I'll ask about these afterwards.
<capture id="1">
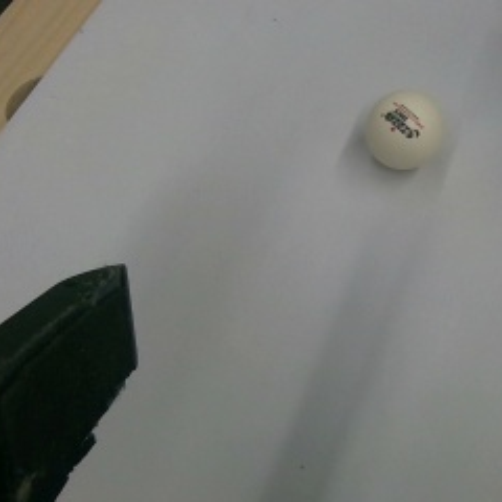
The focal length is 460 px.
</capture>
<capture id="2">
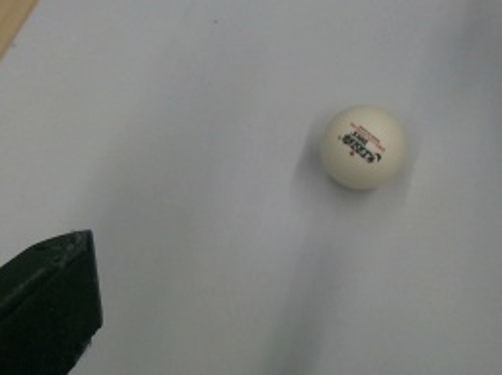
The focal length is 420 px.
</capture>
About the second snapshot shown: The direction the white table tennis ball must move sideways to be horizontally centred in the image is left.
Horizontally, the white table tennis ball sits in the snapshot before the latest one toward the right.
